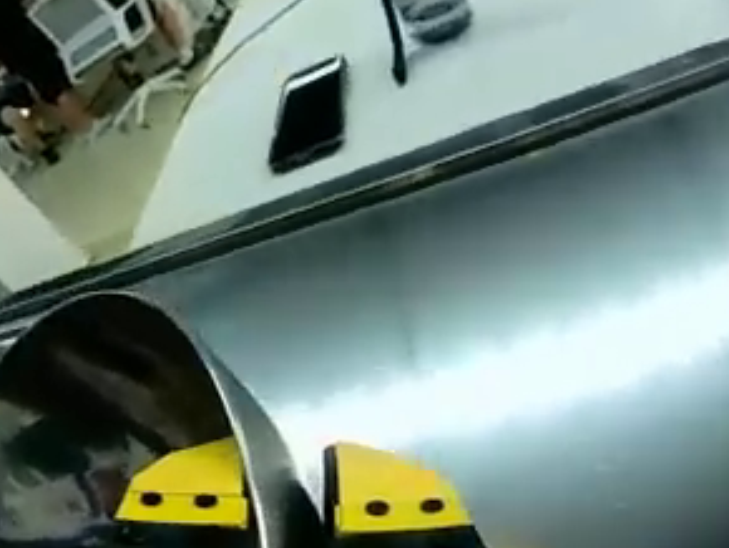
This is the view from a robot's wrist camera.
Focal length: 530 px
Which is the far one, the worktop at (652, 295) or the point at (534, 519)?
worktop at (652, 295)

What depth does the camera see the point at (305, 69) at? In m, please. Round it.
0.57

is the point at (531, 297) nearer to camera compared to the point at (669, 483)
no

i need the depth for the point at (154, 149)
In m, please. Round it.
2.60

